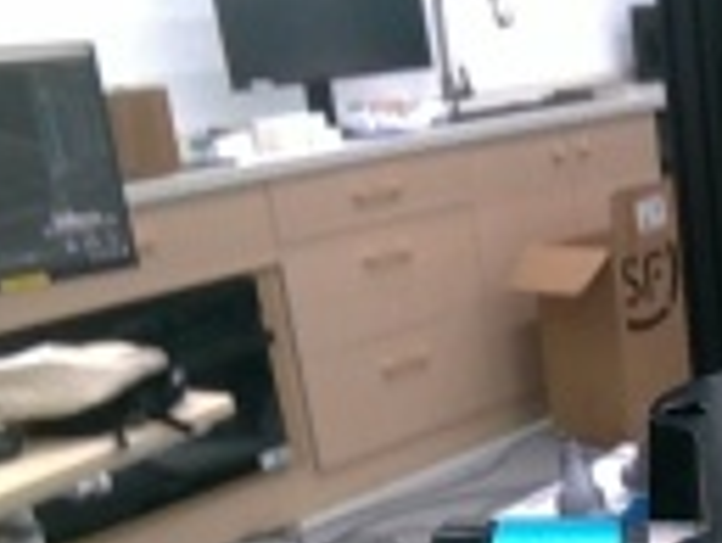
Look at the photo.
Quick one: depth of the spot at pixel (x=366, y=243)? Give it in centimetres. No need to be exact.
301 centimetres
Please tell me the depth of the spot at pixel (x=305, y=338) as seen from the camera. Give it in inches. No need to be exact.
115 inches
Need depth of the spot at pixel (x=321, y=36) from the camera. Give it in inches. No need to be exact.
133 inches
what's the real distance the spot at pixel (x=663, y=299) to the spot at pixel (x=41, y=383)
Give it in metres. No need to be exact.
1.83 metres
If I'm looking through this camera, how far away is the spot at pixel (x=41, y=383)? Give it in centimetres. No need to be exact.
161 centimetres
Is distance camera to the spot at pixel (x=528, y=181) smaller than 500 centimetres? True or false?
true
